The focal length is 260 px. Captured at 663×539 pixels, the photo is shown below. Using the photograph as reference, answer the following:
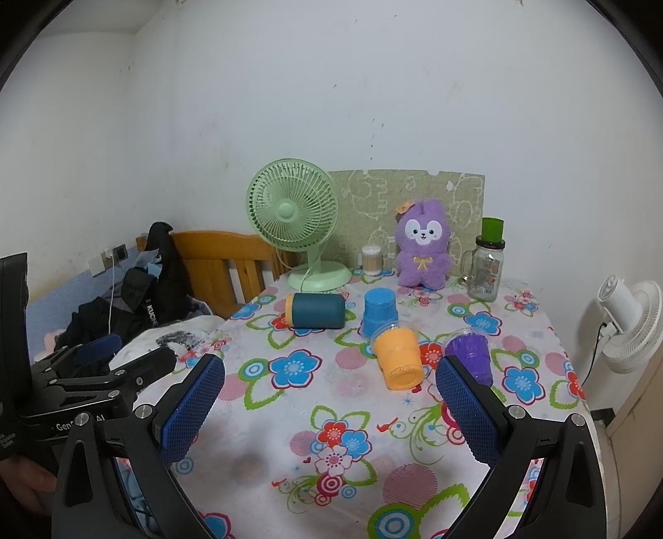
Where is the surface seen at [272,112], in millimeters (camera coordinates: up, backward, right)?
(522, -640, -176)

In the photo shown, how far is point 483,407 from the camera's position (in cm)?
6.9

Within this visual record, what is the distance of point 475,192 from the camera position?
0.556 metres

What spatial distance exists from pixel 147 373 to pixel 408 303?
0.518 m

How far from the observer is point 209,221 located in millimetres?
894

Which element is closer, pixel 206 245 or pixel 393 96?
pixel 393 96

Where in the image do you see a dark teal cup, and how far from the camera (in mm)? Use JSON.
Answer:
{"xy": [318, 311], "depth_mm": 474}

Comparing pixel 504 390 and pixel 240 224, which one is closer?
pixel 504 390

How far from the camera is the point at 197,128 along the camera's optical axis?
2.409 ft

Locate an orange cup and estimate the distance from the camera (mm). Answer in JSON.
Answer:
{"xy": [399, 358], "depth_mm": 323}

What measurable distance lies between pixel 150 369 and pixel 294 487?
7.93 inches

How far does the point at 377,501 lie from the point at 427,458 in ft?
0.253

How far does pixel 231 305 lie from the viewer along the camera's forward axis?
1000mm

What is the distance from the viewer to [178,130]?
762 millimetres

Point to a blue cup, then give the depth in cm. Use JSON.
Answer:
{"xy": [378, 311], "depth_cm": 41.4}

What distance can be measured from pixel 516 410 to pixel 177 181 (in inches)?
45.99

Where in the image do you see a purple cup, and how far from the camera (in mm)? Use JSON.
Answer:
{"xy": [471, 357], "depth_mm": 295}

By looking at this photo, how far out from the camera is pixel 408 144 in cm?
56.9

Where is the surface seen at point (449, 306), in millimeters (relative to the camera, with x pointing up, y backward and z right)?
(-49, -520, 265)

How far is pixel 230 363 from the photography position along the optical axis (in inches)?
16.17

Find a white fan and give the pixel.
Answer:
(630,324)

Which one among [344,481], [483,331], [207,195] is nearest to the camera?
[344,481]
